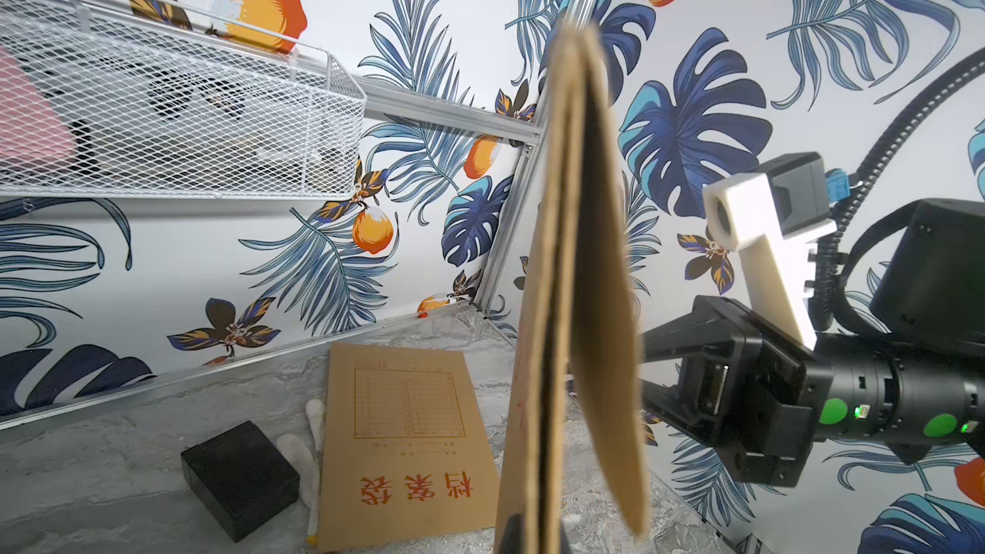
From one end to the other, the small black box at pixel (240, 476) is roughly 10.7 centimetres.
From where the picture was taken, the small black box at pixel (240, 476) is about 41.2 centimetres away.
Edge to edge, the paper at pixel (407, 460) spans 23.5 centimetres.
